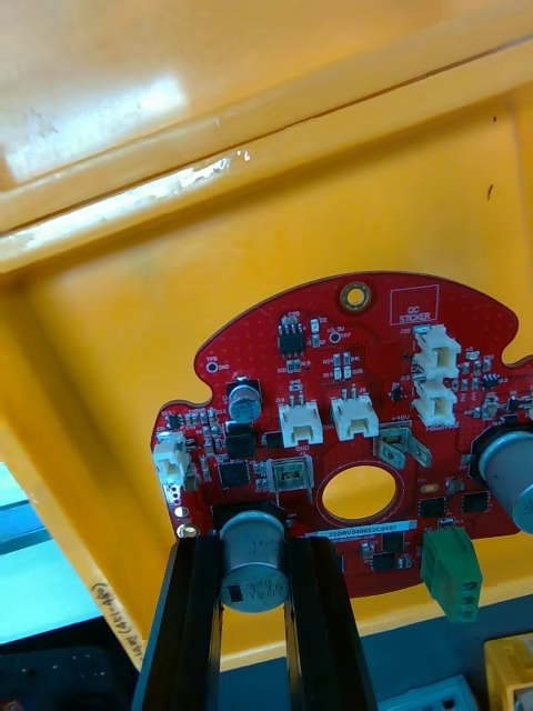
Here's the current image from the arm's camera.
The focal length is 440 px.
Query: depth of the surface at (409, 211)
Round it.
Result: 10 inches.
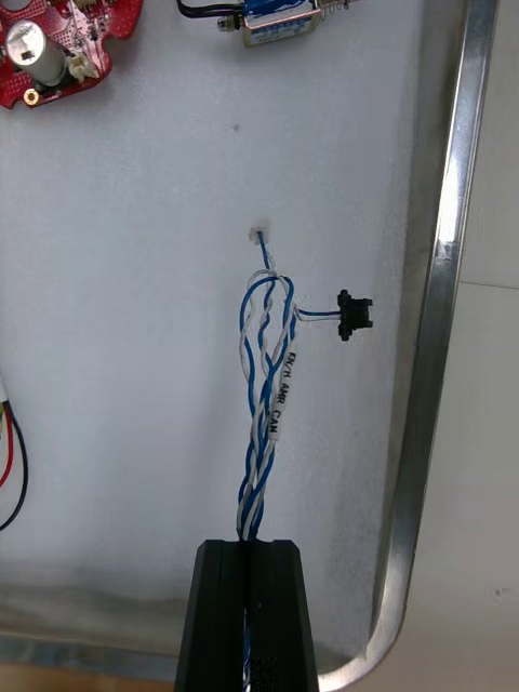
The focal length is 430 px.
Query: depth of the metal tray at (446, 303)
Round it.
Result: 6 inches.
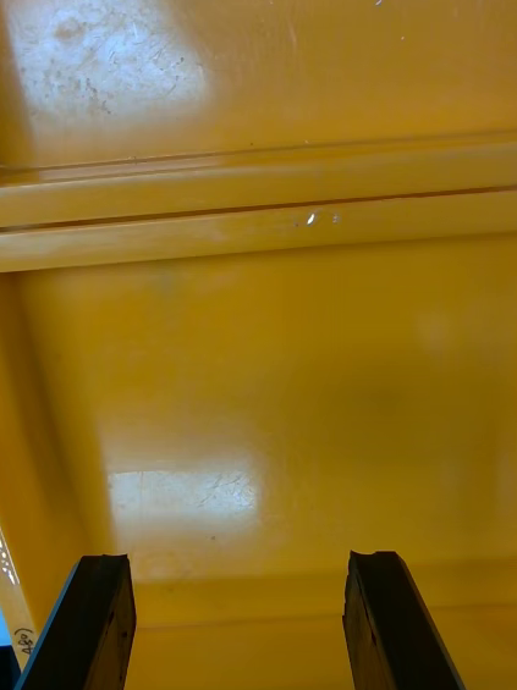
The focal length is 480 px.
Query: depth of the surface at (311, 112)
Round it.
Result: 9 inches.
